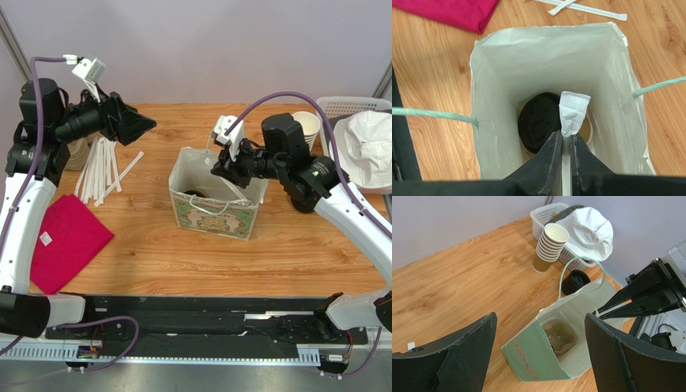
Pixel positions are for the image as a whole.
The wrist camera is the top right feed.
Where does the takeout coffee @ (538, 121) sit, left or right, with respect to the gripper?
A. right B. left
B
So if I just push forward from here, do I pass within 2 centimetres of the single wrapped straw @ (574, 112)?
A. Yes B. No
A
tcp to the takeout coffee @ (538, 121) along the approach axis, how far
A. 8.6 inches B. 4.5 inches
B
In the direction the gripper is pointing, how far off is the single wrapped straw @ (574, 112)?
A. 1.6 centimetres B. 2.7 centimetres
A
